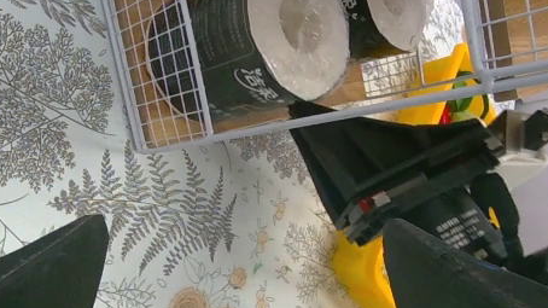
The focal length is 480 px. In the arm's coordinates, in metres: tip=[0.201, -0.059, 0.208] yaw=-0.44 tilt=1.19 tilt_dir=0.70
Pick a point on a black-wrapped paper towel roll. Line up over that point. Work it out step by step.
Black-wrapped paper towel roll: at (269, 16)
Spot straight below the gripper: (15, 228)
Offset right in the image ~ 0.087 m
Offset up in the image ~ 0.121 m
Image right, in the arm's axes = (cos(yaw), sin(yaw)) = (cos(-0.44), sin(-0.44)) = (0.905, -0.426)
Image up, in the arm's axes = (-sin(yaw), cos(yaw)) = (0.426, 0.905)
Move = offset right * image right + offset up * image up = 0.087 * (0.905, -0.426) + 0.121 * (0.426, 0.905) = (0.130, 0.072) m
Goal = tip + move = (0.201, -0.059) + (0.130, 0.072) = (0.331, 0.013) m
Length of the move = sqrt(0.130**2 + 0.072**2) = 0.149 m
Lined up before moving (within 0.02 m)? 0.149 >= 0.02, so no
